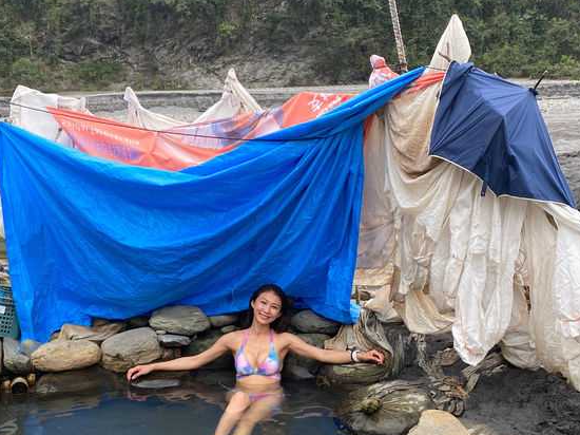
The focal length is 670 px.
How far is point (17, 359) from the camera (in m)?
5.633
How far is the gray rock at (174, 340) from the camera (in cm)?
584.8
